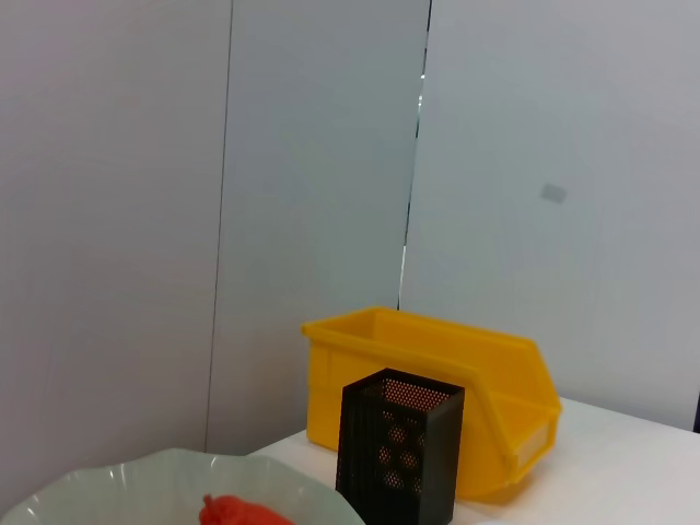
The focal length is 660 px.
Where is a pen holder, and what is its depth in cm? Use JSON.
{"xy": [399, 418], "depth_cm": 46.7}
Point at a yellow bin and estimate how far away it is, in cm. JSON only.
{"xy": [511, 399], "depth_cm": 65.2}
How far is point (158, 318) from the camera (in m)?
0.57
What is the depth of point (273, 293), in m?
0.70
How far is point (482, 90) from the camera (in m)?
0.88
